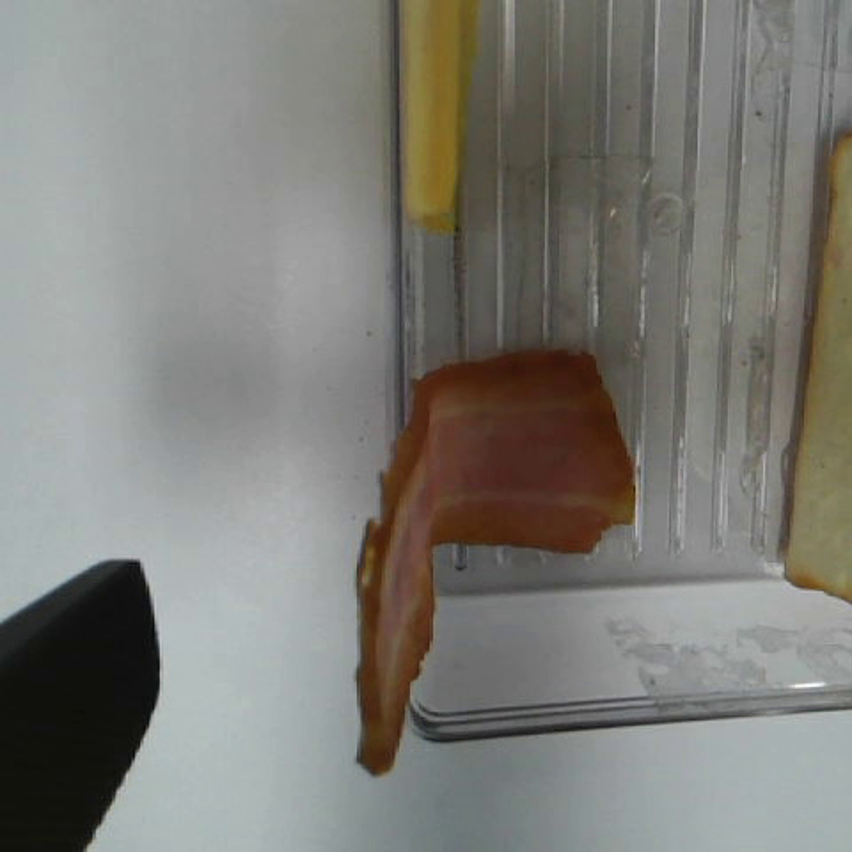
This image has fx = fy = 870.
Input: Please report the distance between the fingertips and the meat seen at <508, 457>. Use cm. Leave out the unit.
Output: 8.6
